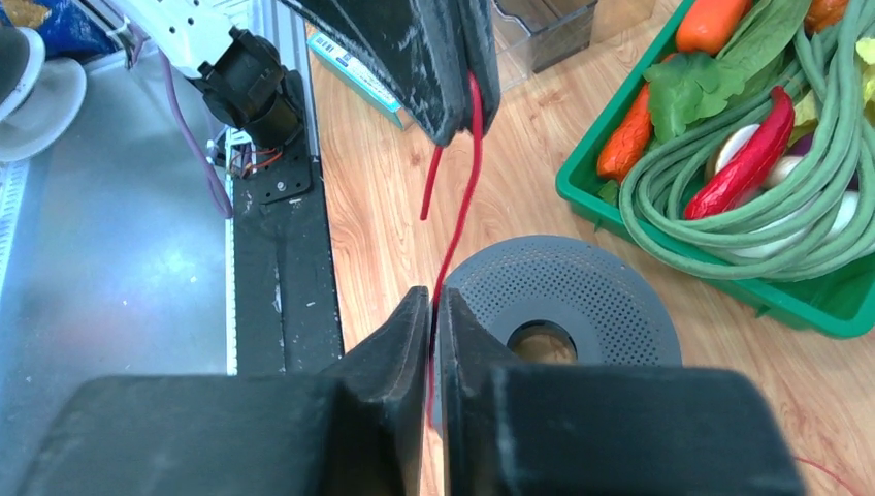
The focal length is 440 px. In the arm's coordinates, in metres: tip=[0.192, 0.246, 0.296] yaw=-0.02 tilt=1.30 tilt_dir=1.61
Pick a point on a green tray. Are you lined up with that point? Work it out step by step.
Green tray: pixel (779, 302)
Where the gripper would land if it went straight down: (489, 389)
Error right in the picture ≈ 0.220 m
Error up in the picture ≈ 0.048 m
Picture right, in the arm's axes = (cos(yaw), sin(yaw)) = (cos(-0.02), sin(-0.02)) = (1.000, -0.020)
Picture up, in the arm's axes = (-sin(yaw), cos(yaw)) = (0.020, 1.000)
Move = error right × picture right + error up × picture up = 0.220 × (1.000, -0.020) + 0.048 × (0.020, 1.000) = (0.221, 0.044) m
Goal = tip + move = (0.192, 0.246) + (0.221, 0.044) = (0.413, 0.290) m
Length of the move = √(0.221² + 0.044²) = 0.225 m
Lined up (within 0.02 m)? 0.225 ≥ 0.02, so no
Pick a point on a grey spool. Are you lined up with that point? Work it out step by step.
Grey spool: pixel (539, 279)
Where the gripper would land if it went straight down: (489, 389)
Error right in the picture ≈ 0.050 m
Error up in the picture ≈ 0.078 m
Picture right, in the arm's axes = (cos(yaw), sin(yaw)) = (cos(-0.02), sin(-0.02)) = (1.000, -0.020)
Picture up, in the arm's axes = (-sin(yaw), cos(yaw)) = (0.020, 1.000)
Move = error right × picture right + error up × picture up = 0.050 × (1.000, -0.020) + 0.078 × (0.020, 1.000) = (0.052, 0.077) m
Goal = tip + move = (0.192, 0.246) + (0.052, 0.077) = (0.244, 0.323) m
Length of the move = √(0.052² + 0.077²) = 0.093 m
Lined up (within 0.02 m)? 0.093 ≥ 0.02, so no
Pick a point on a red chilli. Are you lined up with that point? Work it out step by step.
Red chilli: pixel (739, 178)
Where the gripper would land if it went straight down: (489, 389)
Error right in the picture ≈ 0.213 m
Error up in the picture ≈ 0.147 m
Picture right, in the arm's axes = (cos(yaw), sin(yaw)) = (cos(-0.02), sin(-0.02)) = (1.000, -0.020)
Picture up, in the arm's axes = (-sin(yaw), cos(yaw)) = (0.020, 1.000)
Move = error right × picture right + error up × picture up = 0.213 × (1.000, -0.020) + 0.147 × (0.020, 1.000) = (0.216, 0.143) m
Goal = tip + move = (0.192, 0.246) + (0.216, 0.143) = (0.408, 0.389) m
Length of the move = √(0.216² + 0.143²) = 0.259 m
Lined up (within 0.02 m)? 0.259 ≥ 0.02, so no
